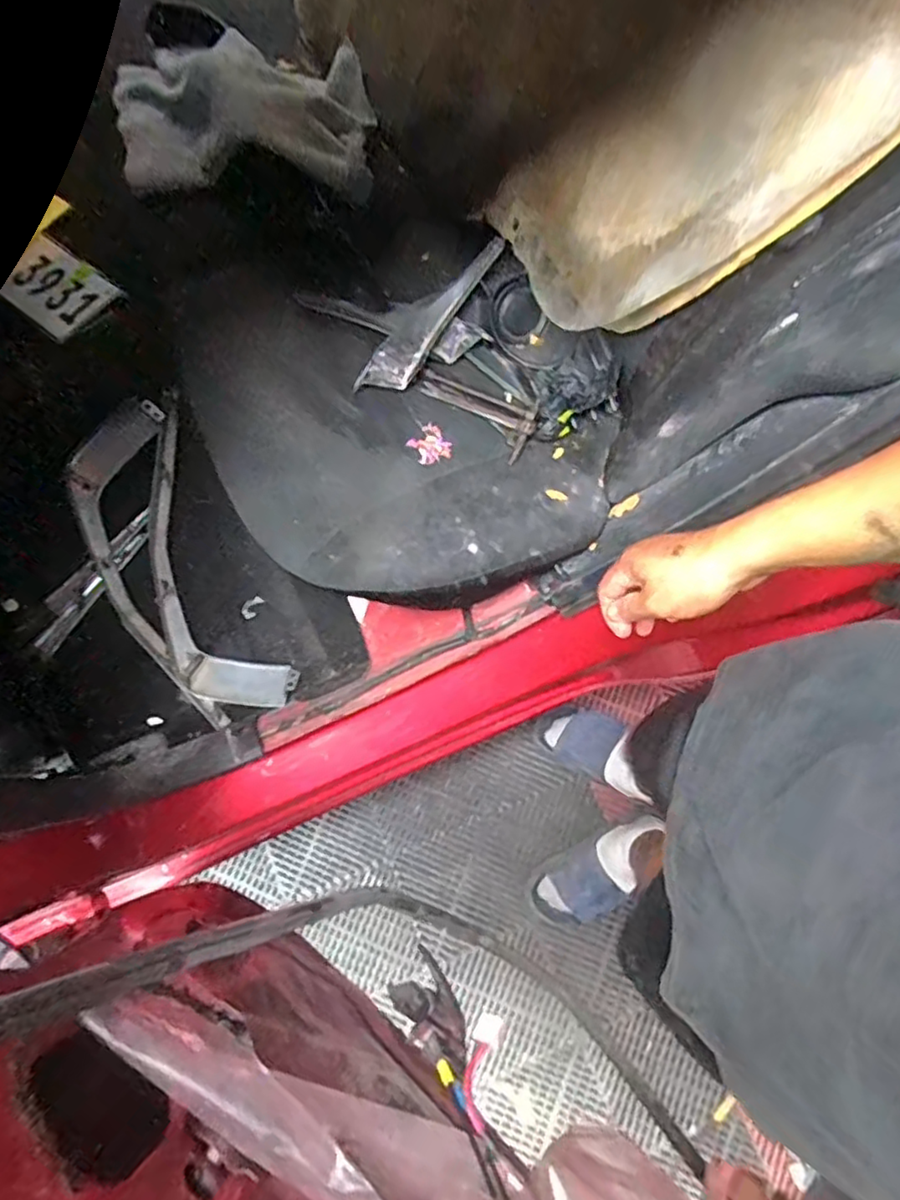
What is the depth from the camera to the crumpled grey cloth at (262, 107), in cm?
74.4
